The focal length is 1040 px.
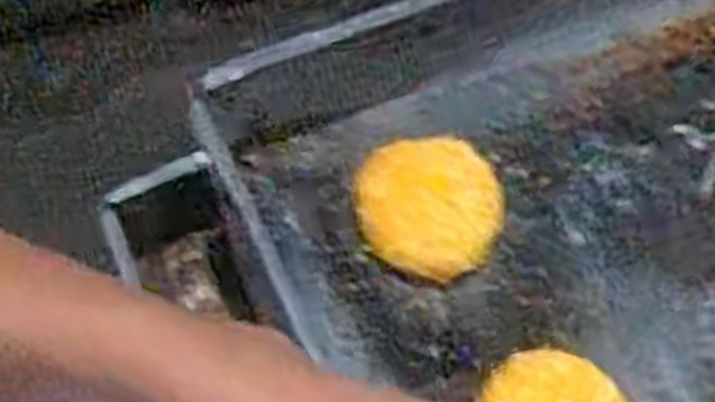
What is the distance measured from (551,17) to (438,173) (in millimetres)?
117

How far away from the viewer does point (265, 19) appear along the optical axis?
1.445 ft

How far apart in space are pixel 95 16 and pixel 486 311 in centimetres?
21.3

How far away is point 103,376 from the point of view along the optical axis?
31.4cm

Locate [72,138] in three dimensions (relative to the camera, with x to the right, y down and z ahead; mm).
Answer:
(-129, -28, 461)

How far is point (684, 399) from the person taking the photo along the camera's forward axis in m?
0.464

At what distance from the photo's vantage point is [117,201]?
498 millimetres

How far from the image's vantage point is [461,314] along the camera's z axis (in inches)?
18.52

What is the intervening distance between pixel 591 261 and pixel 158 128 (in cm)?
20.9

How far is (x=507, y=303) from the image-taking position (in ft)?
1.561

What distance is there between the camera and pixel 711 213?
1.664 ft

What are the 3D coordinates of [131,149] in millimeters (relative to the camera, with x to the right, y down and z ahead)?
(-106, -24, 479)

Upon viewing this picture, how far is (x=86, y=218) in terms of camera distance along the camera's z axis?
49.7 centimetres

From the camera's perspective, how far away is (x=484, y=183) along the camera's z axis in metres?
0.484

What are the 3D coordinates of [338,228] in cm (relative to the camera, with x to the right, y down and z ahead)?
(-0.9, 1.3, 48.4)
